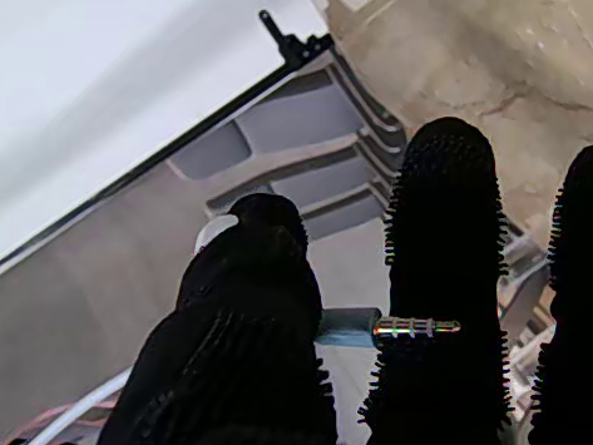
- Point column 163, row 84 — depth? Round it.
- Point column 163, row 84 sits 5 ft from the camera.
- What depth does the camera see point column 141, row 143 at? Round it.
- The picture puts point column 141, row 143 at a depth of 6 ft.
- Can you tell how far point column 99, row 24 is from the camera? Round it.
- The distance between the camera and point column 99, row 24 comes out to 5 ft.
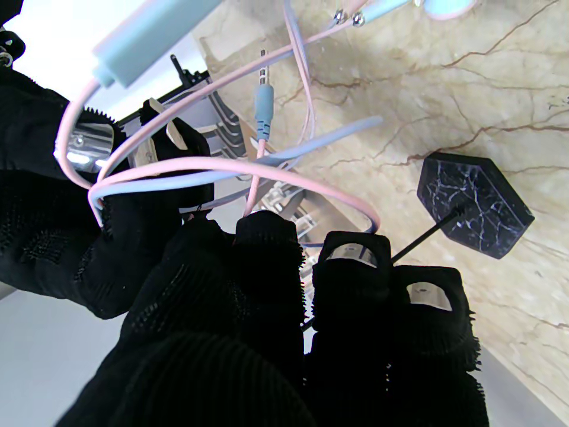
- Point column 63, row 343 — depth? Round it.
- Point column 63, row 343 sits 2 ft from the camera.
- Can you tell how far point column 83, row 365 is from the camera? Round it.
- The distance between the camera and point column 83, row 365 comes out to 2 ft.
